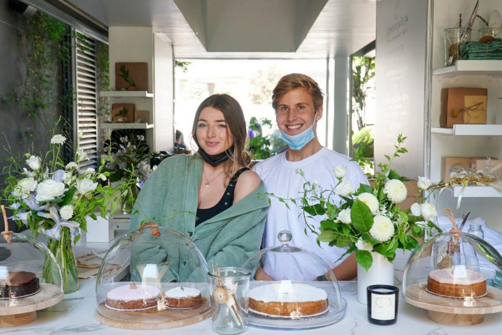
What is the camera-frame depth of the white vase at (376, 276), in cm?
163.5
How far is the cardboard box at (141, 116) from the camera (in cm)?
546.9
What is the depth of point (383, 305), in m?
1.47
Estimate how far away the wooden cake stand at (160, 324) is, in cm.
146.7
